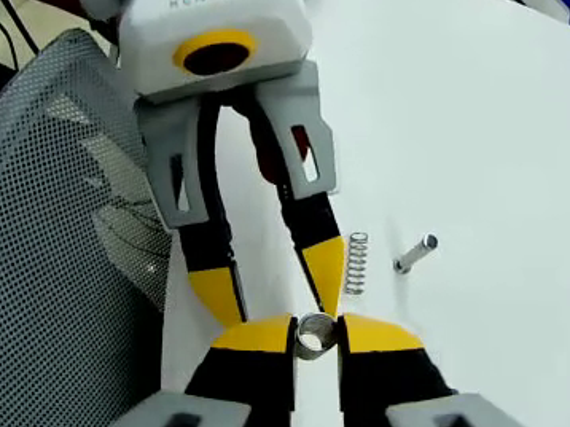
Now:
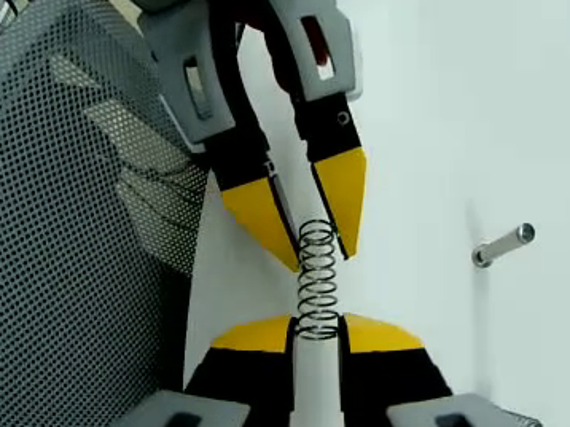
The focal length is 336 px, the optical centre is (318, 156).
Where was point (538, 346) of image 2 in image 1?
[459, 340]
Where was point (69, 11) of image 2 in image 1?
[75, 61]
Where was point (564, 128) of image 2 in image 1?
[481, 160]
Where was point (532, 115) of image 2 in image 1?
[451, 151]
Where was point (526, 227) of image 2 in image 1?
[429, 237]
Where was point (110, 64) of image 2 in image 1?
[102, 104]
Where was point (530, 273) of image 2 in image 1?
[447, 279]
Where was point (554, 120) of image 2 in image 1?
[472, 154]
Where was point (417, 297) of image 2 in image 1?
[349, 297]
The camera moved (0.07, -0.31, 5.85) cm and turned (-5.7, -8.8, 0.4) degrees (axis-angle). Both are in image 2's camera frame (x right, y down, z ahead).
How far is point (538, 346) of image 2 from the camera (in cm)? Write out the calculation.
Match in image 1: (459, 340)
Lens distortion: too large to triangulate
Depth ≈ 17.1 cm
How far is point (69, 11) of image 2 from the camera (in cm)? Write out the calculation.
Match in image 1: (75, 61)
Lens distortion: too large to triangulate
Depth ≈ 14.2 cm
